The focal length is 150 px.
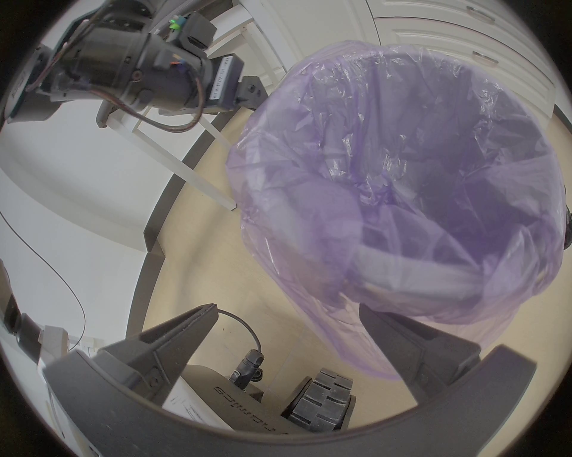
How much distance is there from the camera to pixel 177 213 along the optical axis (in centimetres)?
73.0

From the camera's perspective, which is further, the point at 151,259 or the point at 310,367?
the point at 151,259

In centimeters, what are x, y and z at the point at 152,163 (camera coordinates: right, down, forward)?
(-75.6, -37.1, 66.6)

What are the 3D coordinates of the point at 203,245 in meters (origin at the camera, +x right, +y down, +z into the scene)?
(-0.281, 0.059, 0.493)

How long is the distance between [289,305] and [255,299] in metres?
0.083

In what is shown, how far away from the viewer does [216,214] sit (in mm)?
521

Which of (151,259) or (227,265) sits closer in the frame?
(227,265)

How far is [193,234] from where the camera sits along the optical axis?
55.6 centimetres

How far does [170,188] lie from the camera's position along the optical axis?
78.7cm

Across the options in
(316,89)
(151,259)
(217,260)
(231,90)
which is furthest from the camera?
(151,259)

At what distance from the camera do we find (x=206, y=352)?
0.329m

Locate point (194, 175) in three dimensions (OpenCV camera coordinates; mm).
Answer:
(-238, -139, 356)

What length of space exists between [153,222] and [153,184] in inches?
8.88

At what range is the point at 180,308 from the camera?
0.444 meters

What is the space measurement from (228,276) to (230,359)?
21.2cm

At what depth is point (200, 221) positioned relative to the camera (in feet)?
1.854

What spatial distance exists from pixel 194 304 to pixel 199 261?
143 mm

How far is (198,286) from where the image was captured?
434 mm

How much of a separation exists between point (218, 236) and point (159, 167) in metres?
0.683

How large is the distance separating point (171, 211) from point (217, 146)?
483mm

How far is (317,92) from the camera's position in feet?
0.421

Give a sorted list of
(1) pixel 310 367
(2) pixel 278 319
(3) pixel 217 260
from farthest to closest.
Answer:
(3) pixel 217 260 → (2) pixel 278 319 → (1) pixel 310 367

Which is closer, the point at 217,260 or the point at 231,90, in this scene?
the point at 231,90
